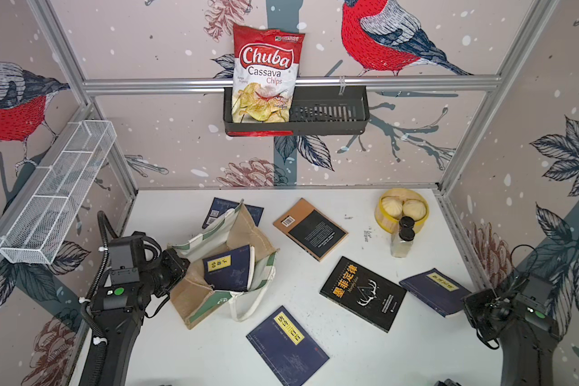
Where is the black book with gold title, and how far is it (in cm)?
(378, 300), 92.5 cm
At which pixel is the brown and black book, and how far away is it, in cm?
(303, 222), 111.2 cm
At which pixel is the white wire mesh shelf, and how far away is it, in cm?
(62, 176), 83.5 cm
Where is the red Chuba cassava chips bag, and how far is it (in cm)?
(266, 60), 83.9 cm
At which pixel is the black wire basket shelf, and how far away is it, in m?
(329, 110), 0.958 m
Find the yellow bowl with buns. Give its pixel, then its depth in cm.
(392, 205), 109.5 cm
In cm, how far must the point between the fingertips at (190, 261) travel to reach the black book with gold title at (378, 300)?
53.1
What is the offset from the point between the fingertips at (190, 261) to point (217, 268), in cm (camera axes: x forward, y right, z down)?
15.7, 4.0, 4.4
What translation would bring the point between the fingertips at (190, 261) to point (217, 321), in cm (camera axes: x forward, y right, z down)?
10.9, 5.0, 18.3
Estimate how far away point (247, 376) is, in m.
0.818
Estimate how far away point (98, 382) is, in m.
0.434
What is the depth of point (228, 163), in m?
1.206
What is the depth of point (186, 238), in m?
0.784
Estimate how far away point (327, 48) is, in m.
0.907
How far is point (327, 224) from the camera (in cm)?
111.2
